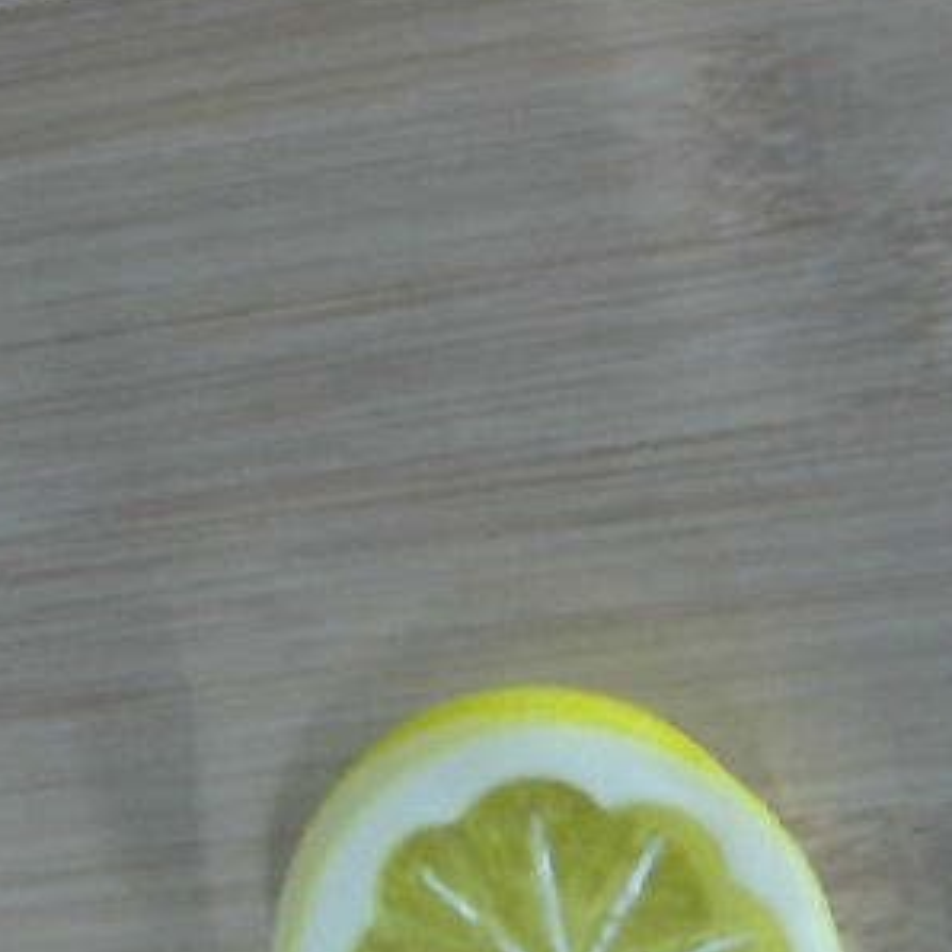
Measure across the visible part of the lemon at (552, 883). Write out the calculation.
Physical size ≈ 6.2 cm
Edge pixels: (285, 883), (816, 883)
Size in pixels = 816 - 285 = 531 px
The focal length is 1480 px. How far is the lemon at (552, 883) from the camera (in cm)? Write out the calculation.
Distance = focal length × physical size / size in pixels = 1480 × 6.2 / 531 = 17.3 cm
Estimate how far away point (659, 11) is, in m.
0.187
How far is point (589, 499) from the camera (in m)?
0.188
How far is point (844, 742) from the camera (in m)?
0.186
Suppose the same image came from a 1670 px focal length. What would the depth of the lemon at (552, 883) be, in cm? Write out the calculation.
Distance = focal length × physical size / size in pixels = 1670 × 6.2 / 531 = 19.5 cm
